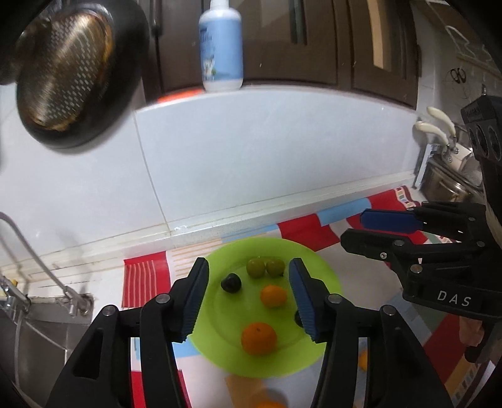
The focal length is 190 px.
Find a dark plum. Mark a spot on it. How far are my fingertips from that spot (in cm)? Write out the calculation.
Where the fingertips would meet: at (248, 263), depth ≈ 13.1 cm
Dark plum: at (231, 282), depth ≈ 24.8 cm
Forward = object depth − fingertip depth = 24.8 − 13.1 = 11.7 cm
Right of the fingertips ≈ -2.3 cm
Down from the fingertips ≈ 6.0 cm
Total distance = √(forward² + right² + down²) = √(11.7² + (-2.3)² + 6.0²) = 13.3 cm
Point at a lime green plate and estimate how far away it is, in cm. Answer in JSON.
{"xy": [328, 273], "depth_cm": 25.6}
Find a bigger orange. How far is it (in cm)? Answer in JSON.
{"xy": [259, 338], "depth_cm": 17.5}
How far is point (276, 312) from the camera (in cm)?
23.0
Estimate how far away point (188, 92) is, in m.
0.230
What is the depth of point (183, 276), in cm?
28.5
